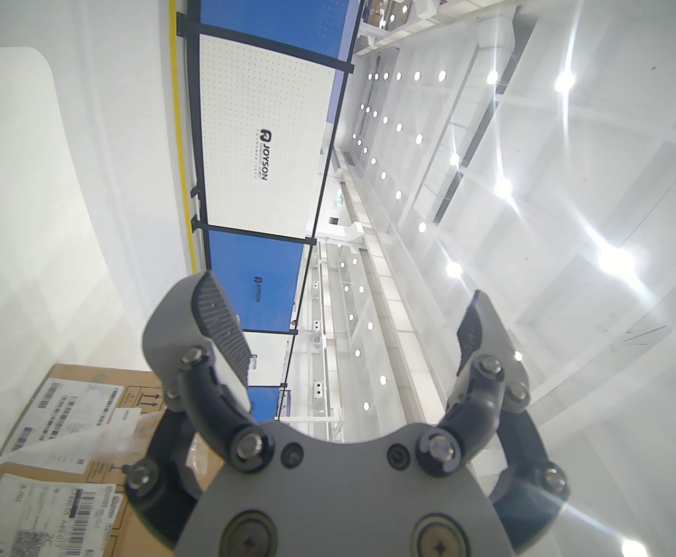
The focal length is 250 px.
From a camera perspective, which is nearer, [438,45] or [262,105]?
[262,105]

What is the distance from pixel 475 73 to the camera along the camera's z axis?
5014 mm

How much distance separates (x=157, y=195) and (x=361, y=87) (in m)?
9.60

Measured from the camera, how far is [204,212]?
2.29 meters

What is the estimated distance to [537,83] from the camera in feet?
12.73

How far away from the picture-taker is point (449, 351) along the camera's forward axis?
5290 millimetres

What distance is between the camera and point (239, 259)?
2636 mm

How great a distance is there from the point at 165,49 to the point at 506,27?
20.349 feet

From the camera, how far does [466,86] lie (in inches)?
207.19

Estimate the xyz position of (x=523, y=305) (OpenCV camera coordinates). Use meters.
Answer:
(2.957, 0.461, 4.144)

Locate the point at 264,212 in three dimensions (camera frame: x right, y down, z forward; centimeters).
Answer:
(-77.0, -61.9, 238.2)

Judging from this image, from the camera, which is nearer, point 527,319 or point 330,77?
point 330,77

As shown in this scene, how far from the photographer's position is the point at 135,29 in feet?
3.64

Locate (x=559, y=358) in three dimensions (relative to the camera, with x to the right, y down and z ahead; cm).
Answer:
(323.0, 123.6, 366.5)

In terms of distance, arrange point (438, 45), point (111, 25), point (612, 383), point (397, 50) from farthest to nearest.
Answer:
point (397, 50) → point (438, 45) → point (612, 383) → point (111, 25)

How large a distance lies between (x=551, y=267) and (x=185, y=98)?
491.9cm

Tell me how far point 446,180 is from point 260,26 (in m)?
5.00

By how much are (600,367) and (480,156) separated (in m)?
4.13

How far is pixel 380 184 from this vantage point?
8.22 meters

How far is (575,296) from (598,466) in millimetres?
2390

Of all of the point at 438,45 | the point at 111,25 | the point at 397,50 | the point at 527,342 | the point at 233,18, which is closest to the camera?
the point at 111,25

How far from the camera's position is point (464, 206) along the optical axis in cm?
526.8
